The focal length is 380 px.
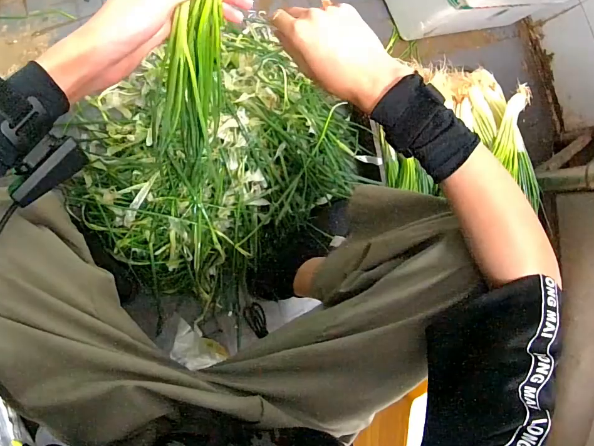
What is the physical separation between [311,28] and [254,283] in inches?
22.98

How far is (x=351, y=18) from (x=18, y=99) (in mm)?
293

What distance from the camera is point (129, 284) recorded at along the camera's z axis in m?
0.716

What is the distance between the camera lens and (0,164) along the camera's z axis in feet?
0.649

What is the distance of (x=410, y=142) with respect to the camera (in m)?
0.317

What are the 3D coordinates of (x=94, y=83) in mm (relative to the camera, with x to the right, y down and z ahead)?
(-147, -103, 241)

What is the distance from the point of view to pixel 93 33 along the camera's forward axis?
8.45 inches

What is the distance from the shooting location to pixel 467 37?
1.017 m

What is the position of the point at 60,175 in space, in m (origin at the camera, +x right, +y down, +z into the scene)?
(-0.182, -0.033, 0.255)

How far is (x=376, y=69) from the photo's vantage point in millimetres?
320

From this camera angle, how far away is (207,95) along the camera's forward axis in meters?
0.370

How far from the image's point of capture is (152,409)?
1.127ft

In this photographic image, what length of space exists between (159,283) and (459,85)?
0.724m

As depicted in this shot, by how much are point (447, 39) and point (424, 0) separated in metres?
0.281

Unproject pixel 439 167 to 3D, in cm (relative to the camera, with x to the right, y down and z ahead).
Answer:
(12.4, -4.1, 31.2)

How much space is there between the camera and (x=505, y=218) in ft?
0.926

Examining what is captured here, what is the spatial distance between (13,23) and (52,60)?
0.680 metres
